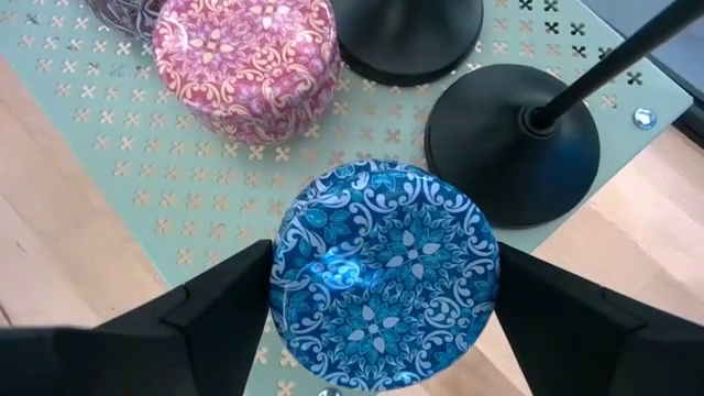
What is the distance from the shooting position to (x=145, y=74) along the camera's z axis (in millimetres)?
160

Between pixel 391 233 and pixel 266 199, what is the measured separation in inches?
2.92

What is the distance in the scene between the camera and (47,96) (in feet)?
0.520

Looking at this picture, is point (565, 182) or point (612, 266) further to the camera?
point (612, 266)

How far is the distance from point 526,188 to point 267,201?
0.100 m

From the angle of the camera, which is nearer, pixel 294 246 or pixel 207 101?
pixel 294 246

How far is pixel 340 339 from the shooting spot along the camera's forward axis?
90mm

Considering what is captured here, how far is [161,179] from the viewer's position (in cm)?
14.9

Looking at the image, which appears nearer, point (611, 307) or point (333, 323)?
point (611, 307)

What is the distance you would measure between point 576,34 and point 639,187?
18.9cm

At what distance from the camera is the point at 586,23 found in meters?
0.157

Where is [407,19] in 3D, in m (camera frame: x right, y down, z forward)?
(0.024, -0.073, 0.147)

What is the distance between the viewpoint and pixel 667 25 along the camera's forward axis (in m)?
0.075

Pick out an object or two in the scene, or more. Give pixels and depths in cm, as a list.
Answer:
- blue tin (383, 273): 8.8 cm

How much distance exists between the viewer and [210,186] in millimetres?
148

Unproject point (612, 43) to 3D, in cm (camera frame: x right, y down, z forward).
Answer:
(11.5, -6.6, 15.5)

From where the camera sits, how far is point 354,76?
0.156 m

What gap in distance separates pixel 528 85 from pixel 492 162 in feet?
0.108
